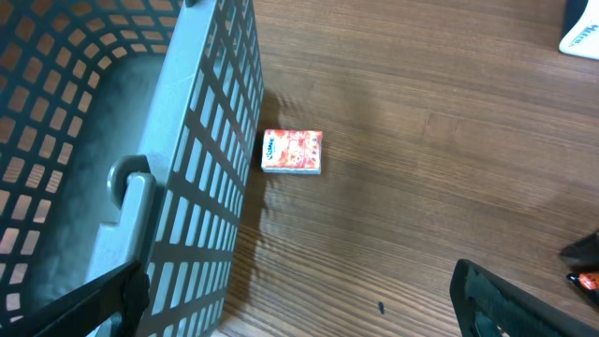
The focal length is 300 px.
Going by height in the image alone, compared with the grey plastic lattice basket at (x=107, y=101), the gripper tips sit lower.
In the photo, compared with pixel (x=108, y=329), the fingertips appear higher.
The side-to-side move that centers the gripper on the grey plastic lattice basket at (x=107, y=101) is 26.5 cm left.
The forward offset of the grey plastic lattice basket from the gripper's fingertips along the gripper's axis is 34.0 cm.
